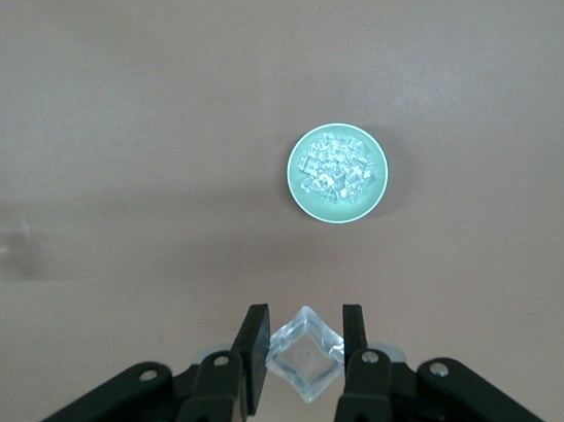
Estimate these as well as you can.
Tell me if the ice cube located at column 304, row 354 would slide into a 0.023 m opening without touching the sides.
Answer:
no
